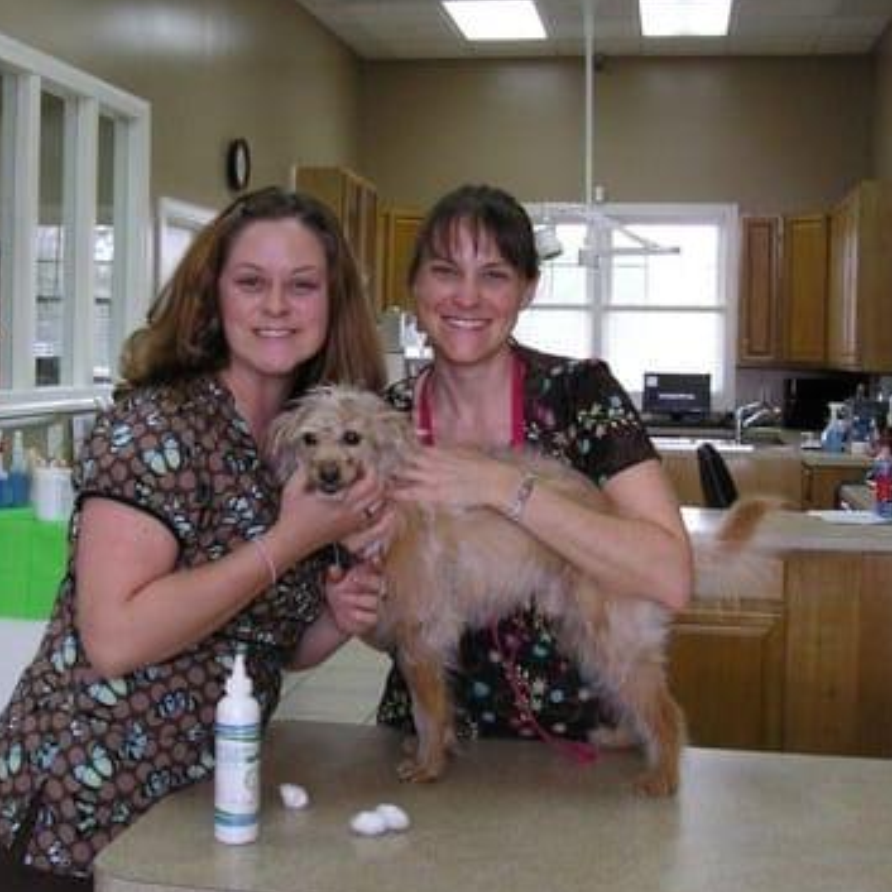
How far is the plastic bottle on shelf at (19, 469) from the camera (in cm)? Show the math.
Opposite edges: (19, 430), (19, 507)
Physical size ≈ 25.0 cm
Apparent size = 507 - 430 = 77 px
Focal length ≈ 1350 px
Distance = focal length · physical size / apparent size = 1350 · 25.0 / 77 = 438.3 cm
